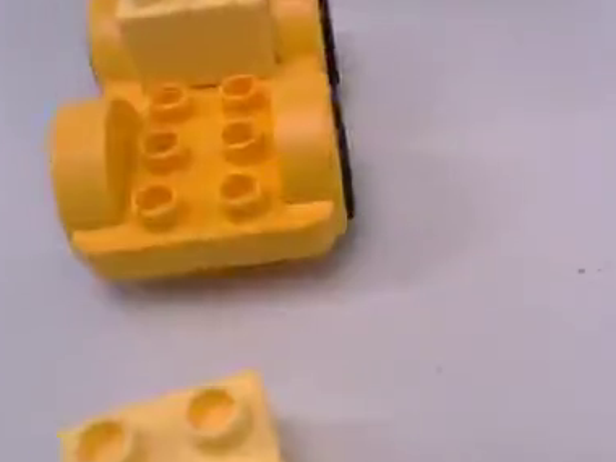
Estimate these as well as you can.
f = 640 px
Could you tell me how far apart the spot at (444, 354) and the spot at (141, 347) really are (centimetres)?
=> It's about 6.2 centimetres.
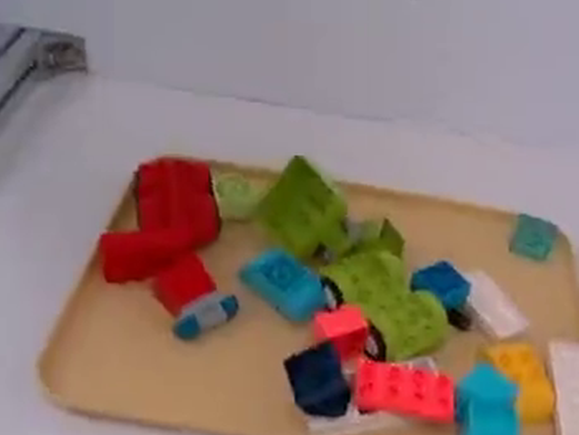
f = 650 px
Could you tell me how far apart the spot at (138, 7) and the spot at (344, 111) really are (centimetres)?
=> It's about 22.7 centimetres.
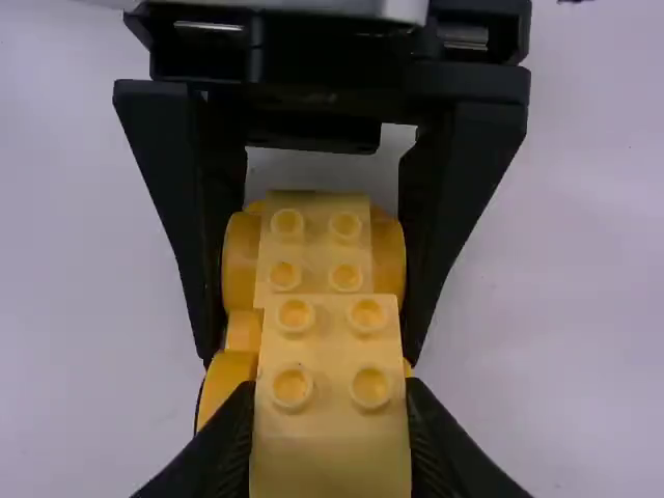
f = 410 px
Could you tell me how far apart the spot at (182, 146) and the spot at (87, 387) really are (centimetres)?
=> It's about 8.9 centimetres.
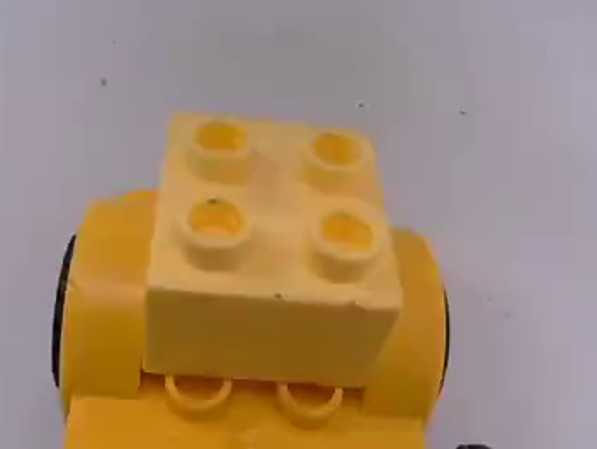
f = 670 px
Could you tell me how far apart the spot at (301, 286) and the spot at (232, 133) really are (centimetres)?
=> It's about 2.8 centimetres.
